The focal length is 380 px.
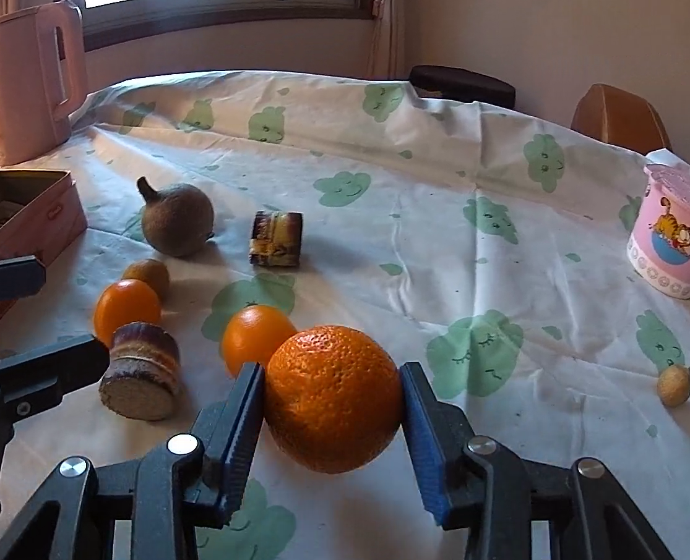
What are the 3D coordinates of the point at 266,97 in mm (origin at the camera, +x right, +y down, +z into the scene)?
(-86, -202, 381)

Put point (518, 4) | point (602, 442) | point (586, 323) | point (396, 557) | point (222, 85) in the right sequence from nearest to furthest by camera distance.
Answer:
point (396, 557) → point (602, 442) → point (586, 323) → point (222, 85) → point (518, 4)

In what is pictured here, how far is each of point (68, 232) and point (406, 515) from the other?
282mm

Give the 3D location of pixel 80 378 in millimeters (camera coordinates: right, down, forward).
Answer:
(-88, 34, 101)

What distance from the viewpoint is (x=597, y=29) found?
1.466 metres

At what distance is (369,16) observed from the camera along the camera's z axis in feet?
6.229

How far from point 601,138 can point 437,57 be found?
5.182 feet

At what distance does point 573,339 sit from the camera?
0.195 meters

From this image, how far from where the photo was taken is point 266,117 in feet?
1.223

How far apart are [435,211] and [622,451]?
217 millimetres

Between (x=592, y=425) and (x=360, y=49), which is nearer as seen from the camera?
(x=592, y=425)

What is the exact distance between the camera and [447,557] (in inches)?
4.17

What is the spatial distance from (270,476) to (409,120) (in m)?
0.330

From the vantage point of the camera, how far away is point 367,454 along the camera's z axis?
3.94 inches

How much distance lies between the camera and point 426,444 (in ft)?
0.271

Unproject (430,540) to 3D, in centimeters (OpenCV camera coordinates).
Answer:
(3.2, 9.4, 11.1)

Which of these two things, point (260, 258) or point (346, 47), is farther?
point (346, 47)

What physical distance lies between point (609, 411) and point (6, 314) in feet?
1.188

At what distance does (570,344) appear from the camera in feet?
0.627

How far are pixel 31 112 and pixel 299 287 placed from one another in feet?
1.524

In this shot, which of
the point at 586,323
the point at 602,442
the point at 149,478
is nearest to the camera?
the point at 149,478

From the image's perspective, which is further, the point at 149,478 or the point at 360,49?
the point at 360,49

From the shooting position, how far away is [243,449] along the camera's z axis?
0.274ft
